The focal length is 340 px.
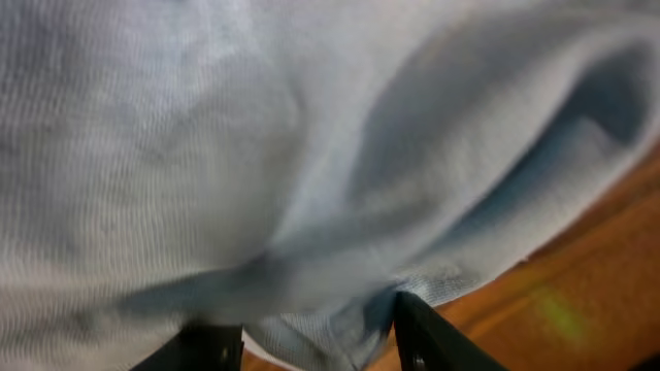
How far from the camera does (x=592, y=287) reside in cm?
12.4

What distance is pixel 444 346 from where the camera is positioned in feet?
0.21

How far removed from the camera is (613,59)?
0.08m

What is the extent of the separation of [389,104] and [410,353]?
60mm

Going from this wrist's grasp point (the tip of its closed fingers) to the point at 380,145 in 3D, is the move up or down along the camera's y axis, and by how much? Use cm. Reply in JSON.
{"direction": "up", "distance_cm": 4.4}

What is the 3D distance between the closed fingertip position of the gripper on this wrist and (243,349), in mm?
35

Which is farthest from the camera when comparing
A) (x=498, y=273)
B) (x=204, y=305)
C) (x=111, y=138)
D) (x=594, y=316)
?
(x=594, y=316)

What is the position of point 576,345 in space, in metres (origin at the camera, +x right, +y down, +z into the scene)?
(0.104, 0.068, 0.138)

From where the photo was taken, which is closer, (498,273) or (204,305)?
(204,305)

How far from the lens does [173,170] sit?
0.07 meters

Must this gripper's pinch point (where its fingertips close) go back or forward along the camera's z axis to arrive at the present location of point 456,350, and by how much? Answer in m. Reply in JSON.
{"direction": "back", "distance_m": 0.034}

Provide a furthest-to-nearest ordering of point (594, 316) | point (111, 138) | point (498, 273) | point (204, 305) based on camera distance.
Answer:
point (594, 316) → point (498, 273) → point (204, 305) → point (111, 138)

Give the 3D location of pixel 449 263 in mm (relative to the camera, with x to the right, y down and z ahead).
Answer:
(36, 23, 99)

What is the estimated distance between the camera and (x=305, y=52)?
0.07m

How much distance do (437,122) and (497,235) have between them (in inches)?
1.69

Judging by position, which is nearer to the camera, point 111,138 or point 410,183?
point 111,138

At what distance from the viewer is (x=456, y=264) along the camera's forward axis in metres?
0.10

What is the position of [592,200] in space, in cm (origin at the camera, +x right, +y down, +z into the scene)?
(8.5, 0.5, 10.6)

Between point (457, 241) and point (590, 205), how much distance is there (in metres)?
0.05

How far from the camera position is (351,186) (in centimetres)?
8.0

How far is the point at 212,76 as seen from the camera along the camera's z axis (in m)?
0.06

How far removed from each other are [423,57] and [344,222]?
0.04m

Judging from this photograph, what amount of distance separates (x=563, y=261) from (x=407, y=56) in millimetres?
96

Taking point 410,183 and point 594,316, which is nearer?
point 410,183

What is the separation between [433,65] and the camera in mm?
73

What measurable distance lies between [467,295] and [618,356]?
8.9 centimetres

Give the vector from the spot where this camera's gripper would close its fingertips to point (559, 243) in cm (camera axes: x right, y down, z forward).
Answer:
(7.9, -1.5, 1.8)
